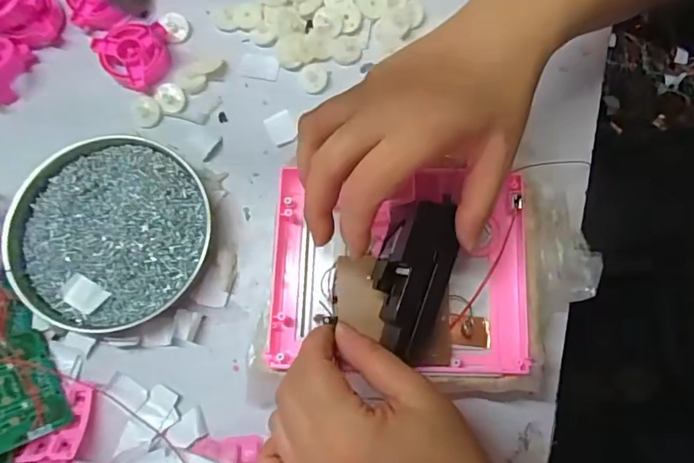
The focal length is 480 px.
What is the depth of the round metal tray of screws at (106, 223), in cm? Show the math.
Edge pixels: (1, 235), (212, 235)
True span ~ 14.9 cm
Span in pixels = 212 - 1 = 211 px
Depth = focal length * true span / span in pixels = 480 * 14.9 / 211 = 33.9 cm
